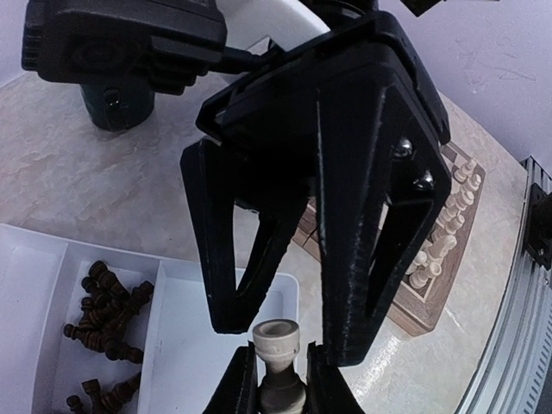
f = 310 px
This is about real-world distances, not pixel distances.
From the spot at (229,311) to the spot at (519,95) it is 70.2 centimetres.
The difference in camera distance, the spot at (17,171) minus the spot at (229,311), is 13.5 centimetres.
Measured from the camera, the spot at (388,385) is 22.3 centimetres away.
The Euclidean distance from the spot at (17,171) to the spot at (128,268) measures 19.0 centimetres.
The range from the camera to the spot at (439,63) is 57.1 centimetres.
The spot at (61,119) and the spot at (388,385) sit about 45.5 centimetres from each other.
